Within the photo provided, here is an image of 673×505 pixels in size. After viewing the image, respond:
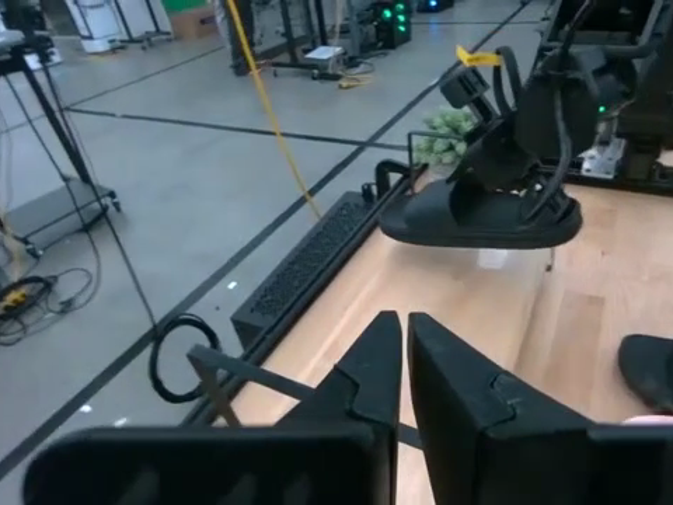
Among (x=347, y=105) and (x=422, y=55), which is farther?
(x=422, y=55)

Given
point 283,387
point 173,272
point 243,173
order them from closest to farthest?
1. point 283,387
2. point 173,272
3. point 243,173

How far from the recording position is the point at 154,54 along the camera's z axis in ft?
18.68

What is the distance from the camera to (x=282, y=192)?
2.63m

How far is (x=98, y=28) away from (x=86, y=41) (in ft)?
0.87

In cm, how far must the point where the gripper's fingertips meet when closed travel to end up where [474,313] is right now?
41.4

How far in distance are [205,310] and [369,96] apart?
2452 millimetres

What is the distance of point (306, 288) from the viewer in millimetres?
612

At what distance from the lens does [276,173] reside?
283.7 cm

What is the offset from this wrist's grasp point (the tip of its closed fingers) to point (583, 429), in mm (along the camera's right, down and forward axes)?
(4, -5, -71)

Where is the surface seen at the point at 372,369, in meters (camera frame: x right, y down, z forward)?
(0.006, 0.019, 0.074)

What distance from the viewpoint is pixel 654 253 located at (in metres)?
0.59

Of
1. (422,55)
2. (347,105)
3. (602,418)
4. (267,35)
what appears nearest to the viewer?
(602,418)

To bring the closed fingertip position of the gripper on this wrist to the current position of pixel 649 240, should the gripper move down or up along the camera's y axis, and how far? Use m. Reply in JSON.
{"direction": "up", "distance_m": 0.037}

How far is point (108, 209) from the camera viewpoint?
2.73m

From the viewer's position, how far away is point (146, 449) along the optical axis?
0.04 m

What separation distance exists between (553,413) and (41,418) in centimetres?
195.2

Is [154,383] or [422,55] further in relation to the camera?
[422,55]

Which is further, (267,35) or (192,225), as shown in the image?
(267,35)

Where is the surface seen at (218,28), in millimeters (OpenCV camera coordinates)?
(-1477, -2805, 5789)

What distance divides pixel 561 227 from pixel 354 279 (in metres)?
0.29

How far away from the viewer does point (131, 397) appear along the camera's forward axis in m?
1.62

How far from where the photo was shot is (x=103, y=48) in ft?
20.11

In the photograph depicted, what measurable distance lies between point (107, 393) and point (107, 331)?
349 mm

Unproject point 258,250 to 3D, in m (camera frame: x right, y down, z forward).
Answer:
(-0.370, -0.010, 2.212)

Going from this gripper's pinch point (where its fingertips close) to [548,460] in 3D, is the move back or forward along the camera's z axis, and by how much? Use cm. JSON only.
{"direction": "back", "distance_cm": 6.6}

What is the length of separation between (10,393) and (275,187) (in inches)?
61.59
